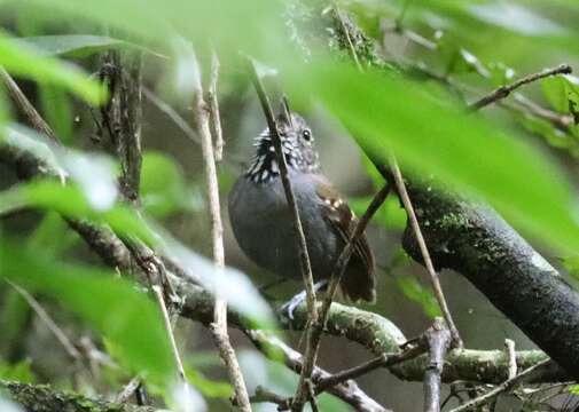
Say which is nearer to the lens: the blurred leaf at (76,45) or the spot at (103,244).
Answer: the blurred leaf at (76,45)
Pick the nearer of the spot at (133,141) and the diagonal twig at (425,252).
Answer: the diagonal twig at (425,252)
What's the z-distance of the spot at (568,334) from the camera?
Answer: ~667 millimeters
